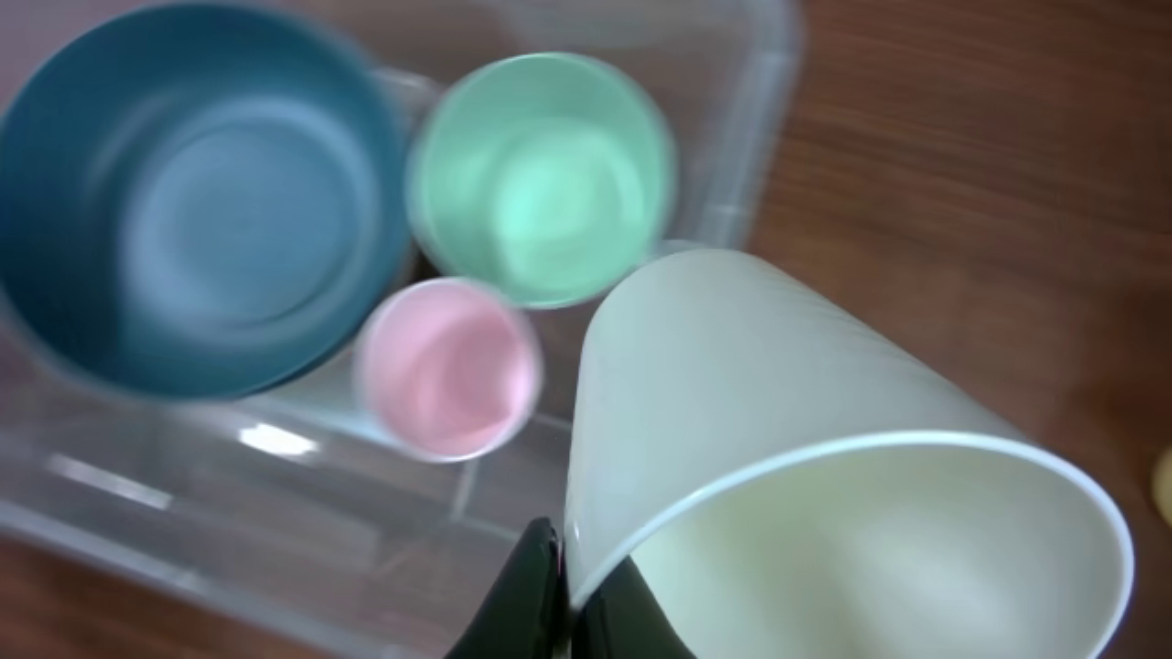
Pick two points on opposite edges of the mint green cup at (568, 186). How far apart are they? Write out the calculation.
Actual span ~ 12.4 cm
Edges: (427, 120), (662, 231)
Span in the image = sqrt((662 - 427)**2 + (231 - 120)**2) = 260 px
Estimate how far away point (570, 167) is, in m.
0.321
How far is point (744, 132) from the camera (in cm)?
34.2
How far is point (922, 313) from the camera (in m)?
0.327
